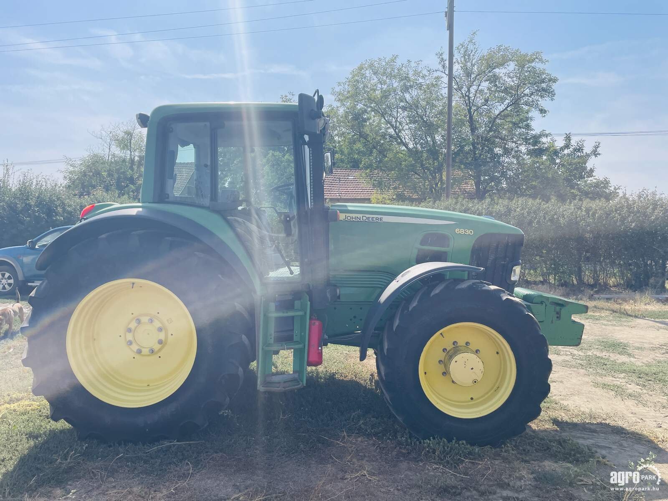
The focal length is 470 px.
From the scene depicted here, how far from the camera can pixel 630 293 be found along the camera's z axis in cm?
1138

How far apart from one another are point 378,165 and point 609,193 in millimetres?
12410

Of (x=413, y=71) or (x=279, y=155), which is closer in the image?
(x=279, y=155)

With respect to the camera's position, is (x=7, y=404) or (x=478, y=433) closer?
(x=478, y=433)

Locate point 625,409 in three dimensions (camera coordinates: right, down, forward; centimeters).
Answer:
(267, 146, 429)

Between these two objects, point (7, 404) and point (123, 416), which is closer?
point (123, 416)

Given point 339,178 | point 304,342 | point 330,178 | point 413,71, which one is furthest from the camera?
point 413,71

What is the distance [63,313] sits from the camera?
329 centimetres

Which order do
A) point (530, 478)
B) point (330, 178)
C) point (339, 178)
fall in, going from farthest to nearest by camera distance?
1. point (339, 178)
2. point (330, 178)
3. point (530, 478)

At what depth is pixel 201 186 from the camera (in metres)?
3.75

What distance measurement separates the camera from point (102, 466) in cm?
299

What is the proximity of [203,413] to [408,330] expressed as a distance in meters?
1.54

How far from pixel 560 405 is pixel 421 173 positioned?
21.0 meters

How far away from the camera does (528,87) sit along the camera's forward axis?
2405 cm

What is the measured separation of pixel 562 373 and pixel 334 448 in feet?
10.9

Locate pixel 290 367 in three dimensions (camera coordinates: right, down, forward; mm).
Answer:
(-482, 1294, 5172)

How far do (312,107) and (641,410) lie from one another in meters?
3.96

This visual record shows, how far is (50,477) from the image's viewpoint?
2.87m

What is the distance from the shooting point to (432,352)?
138 inches

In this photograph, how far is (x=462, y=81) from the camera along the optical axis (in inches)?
969

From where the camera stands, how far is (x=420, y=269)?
11.7ft

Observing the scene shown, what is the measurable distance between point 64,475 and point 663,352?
6.99 m

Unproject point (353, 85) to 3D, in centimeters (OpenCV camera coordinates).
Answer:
(108, -900, 2558)
